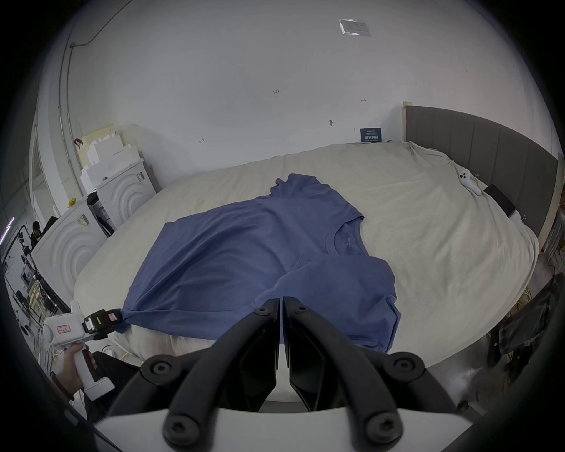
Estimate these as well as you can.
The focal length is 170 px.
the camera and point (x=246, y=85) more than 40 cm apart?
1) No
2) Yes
2)
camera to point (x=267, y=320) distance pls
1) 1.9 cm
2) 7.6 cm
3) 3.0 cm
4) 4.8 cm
2)
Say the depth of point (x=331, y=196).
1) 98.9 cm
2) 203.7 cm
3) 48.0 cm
3)
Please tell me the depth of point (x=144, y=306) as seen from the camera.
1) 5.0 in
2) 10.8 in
2)
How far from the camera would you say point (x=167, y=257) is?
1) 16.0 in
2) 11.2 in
1)
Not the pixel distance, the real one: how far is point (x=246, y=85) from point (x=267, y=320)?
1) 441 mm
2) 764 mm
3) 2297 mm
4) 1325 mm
4)
